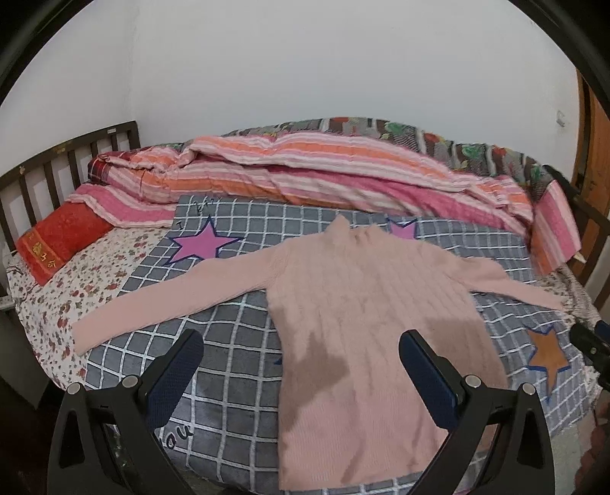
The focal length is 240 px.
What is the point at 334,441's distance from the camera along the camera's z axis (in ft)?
0.657

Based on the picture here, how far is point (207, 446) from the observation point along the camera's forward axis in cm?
19.5

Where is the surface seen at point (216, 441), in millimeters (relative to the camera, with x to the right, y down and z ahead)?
(-98, 205, 201)

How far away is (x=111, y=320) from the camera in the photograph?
290mm

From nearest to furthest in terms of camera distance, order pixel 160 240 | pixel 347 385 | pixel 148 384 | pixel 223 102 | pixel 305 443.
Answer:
pixel 148 384 → pixel 305 443 → pixel 347 385 → pixel 160 240 → pixel 223 102

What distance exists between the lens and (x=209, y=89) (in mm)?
675

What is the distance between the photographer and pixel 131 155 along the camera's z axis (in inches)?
22.63

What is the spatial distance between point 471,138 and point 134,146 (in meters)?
1.473

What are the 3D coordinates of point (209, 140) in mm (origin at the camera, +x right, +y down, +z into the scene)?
(-262, -352, 561)

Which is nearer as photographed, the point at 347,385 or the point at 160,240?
the point at 347,385

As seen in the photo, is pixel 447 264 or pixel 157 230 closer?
pixel 447 264

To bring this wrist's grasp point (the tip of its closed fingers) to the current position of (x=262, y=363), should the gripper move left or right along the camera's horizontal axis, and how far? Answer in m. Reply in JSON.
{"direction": "left", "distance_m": 0.049}

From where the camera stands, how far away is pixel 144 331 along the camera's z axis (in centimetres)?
28.8

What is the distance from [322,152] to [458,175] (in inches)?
16.37

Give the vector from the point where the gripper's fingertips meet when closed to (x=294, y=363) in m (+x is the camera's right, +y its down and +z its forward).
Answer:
(-0.009, 0.087, 0.140)

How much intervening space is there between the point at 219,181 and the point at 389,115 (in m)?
0.562

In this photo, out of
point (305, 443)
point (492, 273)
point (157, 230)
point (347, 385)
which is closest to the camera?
point (305, 443)

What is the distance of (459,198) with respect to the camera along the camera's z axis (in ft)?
1.669

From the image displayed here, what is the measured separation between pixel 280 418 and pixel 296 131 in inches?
25.37

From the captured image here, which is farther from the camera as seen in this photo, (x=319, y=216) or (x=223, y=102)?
(x=223, y=102)

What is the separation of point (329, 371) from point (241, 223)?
0.401 meters

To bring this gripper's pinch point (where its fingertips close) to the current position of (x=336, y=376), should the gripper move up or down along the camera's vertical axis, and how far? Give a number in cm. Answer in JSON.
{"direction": "down", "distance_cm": 9.8}

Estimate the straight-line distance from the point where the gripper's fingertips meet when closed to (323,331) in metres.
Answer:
0.185

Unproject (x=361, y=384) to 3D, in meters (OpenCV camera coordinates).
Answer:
(0.070, 0.139, 0.243)

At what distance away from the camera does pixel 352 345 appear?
28.1 cm

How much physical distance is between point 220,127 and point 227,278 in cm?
69.3

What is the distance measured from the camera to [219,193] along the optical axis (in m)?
0.586
